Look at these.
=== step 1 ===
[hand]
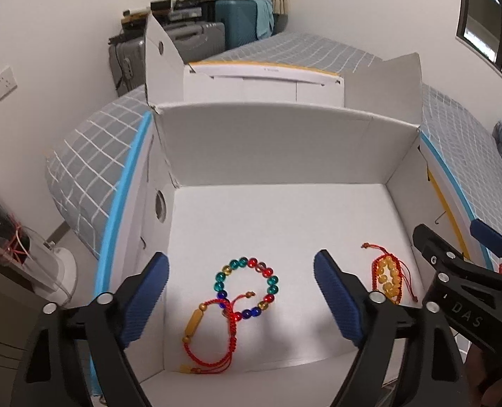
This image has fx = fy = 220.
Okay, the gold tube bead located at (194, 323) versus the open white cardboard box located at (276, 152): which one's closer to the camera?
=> the gold tube bead
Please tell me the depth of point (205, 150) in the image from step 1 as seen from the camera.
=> 0.230 metres
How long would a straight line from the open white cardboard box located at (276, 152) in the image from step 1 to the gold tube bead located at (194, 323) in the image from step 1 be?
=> 0.203 metres
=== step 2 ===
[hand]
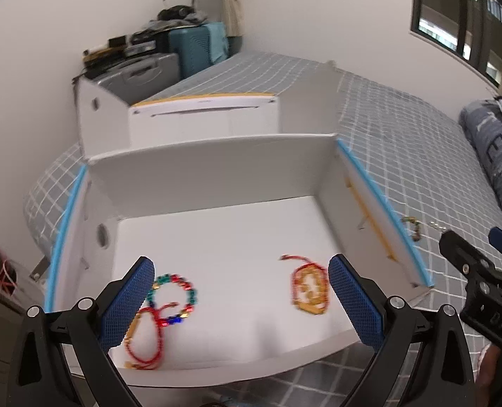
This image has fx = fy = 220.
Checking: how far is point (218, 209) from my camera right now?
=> 0.329 metres
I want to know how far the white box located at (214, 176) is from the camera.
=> 0.283 metres
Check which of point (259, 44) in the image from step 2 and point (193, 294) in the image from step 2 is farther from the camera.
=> point (259, 44) in the image from step 2
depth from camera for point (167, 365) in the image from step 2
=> 0.179 metres
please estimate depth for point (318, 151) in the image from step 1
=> 0.248 metres
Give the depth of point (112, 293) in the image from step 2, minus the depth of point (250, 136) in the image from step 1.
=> -0.153 metres
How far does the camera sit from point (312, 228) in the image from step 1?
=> 0.256 metres
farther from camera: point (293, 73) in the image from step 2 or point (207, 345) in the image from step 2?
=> point (293, 73) in the image from step 2
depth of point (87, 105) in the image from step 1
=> 0.623 metres
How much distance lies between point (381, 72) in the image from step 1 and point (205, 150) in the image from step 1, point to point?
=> 0.334 metres
